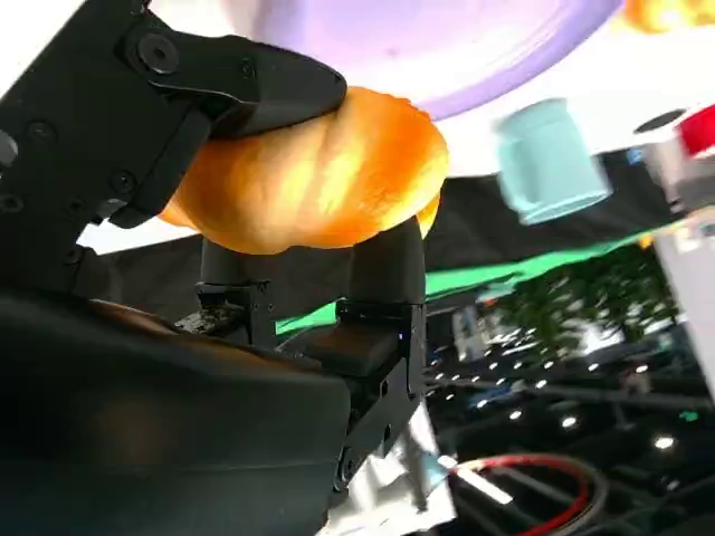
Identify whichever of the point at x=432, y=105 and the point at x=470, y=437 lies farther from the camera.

The point at x=470, y=437

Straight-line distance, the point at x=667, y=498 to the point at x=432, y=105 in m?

4.11 metres

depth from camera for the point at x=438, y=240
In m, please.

0.86 metres

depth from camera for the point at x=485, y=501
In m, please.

3.98 metres

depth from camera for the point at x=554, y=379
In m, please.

4.58 metres

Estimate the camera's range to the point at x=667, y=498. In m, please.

3.23 metres

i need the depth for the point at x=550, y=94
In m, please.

0.38 metres

